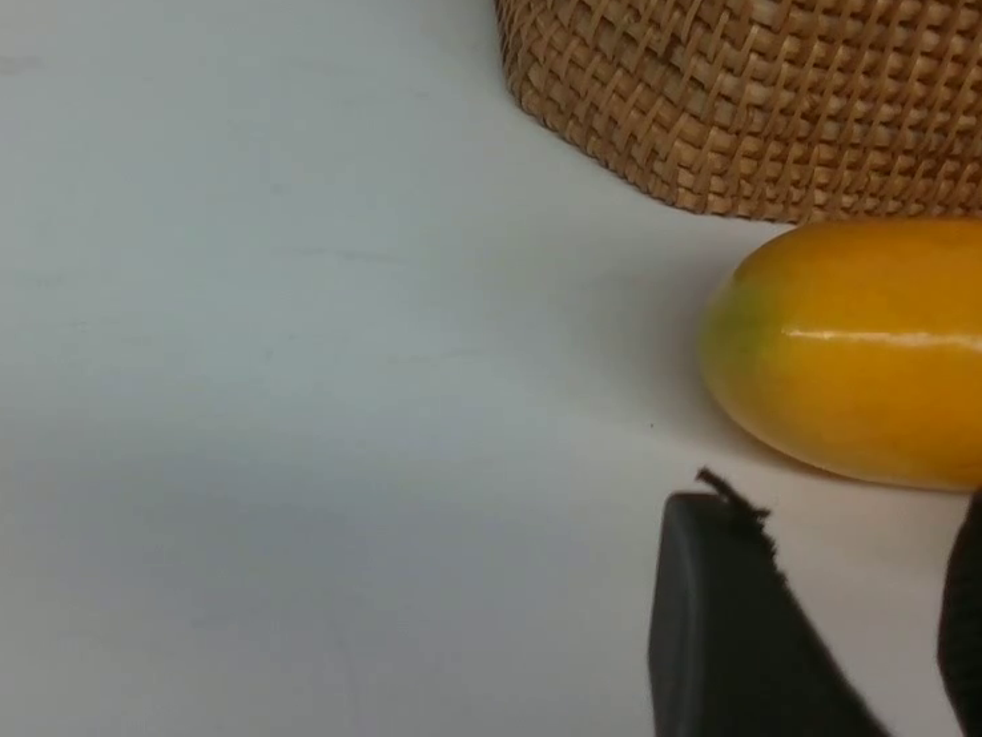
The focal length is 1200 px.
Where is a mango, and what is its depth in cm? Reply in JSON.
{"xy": [946, 353], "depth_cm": 23.2}
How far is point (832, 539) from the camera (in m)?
0.260
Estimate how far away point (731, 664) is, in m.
0.084
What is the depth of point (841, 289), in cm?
23.6
